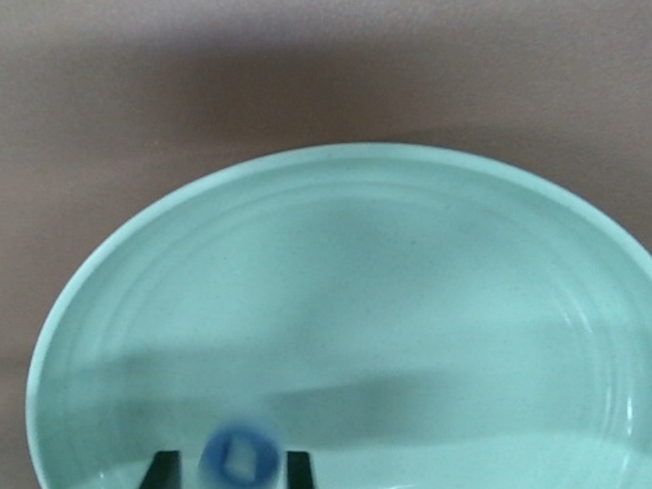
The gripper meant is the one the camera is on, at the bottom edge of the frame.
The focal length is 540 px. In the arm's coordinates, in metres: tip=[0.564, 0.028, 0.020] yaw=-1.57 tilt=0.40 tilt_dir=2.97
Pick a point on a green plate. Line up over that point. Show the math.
Green plate: at (439, 285)
Spot straight below the gripper: (237, 438)
Offset right in the picture ≈ 0.061 m
Offset up in the picture ≈ 0.056 m
Picture right, in the arm's axes = (cos(yaw), sin(yaw)) = (cos(-1.57), sin(-1.57)) = (0.001, -1.000)
Picture up, in the arm's axes = (-sin(yaw), cos(yaw)) = (1.000, 0.001)
Move = offset right · picture right + offset up · picture up = 0.061 · (0.001, -1.000) + 0.056 · (1.000, 0.001) = (0.056, -0.061) m
Goal = tip + move = (0.564, 0.028) + (0.056, -0.061) = (0.620, -0.033) m
Distance to move = √(0.056² + (-0.061)²) = 0.083 m
Already lined up (within 0.02 m)? 0.083 ≥ 0.02, so no
